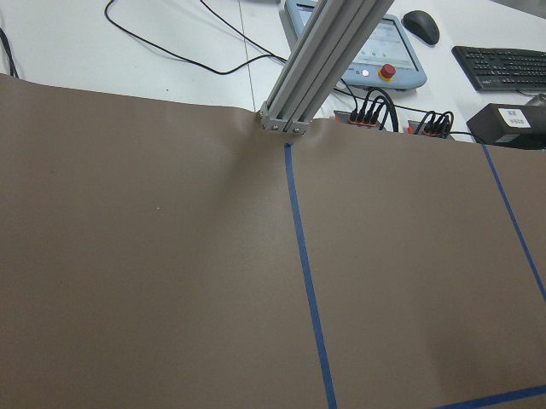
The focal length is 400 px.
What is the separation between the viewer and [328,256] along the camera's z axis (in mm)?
491

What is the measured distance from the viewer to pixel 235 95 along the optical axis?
27.62 inches

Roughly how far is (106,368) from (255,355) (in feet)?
0.47

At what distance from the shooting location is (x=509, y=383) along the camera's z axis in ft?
1.66

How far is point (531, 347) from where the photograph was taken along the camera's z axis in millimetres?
544

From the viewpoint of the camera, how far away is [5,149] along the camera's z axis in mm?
410

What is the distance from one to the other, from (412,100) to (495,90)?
302 mm

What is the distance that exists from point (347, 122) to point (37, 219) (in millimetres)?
534

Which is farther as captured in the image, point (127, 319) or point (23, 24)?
point (23, 24)

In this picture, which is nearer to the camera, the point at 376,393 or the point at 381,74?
the point at 376,393

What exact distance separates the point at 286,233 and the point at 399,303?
0.17 metres

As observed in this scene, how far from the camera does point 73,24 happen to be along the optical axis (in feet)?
2.12

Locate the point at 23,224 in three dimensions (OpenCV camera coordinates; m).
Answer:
(-0.243, 0.018, 0.385)

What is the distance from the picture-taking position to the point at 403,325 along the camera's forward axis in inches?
19.16

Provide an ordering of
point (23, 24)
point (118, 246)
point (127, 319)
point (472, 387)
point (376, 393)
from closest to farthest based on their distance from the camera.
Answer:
point (127, 319)
point (118, 246)
point (376, 393)
point (472, 387)
point (23, 24)

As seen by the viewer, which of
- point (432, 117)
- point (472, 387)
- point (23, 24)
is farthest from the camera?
point (432, 117)

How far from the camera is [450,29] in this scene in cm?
107.9

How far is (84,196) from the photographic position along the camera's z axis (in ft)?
1.37

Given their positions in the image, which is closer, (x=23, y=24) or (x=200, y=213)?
(x=200, y=213)

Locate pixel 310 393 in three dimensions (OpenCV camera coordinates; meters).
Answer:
(0.039, 0.194, 0.410)

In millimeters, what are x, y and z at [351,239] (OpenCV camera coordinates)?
(102, 44, 516)

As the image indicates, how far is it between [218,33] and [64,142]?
0.43 m

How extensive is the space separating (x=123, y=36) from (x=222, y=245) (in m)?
0.45
